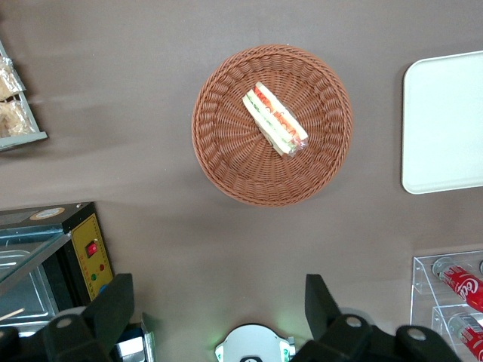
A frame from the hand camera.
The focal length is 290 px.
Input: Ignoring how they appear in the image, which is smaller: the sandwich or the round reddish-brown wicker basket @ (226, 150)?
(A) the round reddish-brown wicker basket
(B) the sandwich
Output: B
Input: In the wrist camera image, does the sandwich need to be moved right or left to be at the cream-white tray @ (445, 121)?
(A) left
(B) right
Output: B
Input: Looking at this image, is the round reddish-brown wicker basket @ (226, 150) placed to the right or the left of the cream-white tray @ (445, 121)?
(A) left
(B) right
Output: A
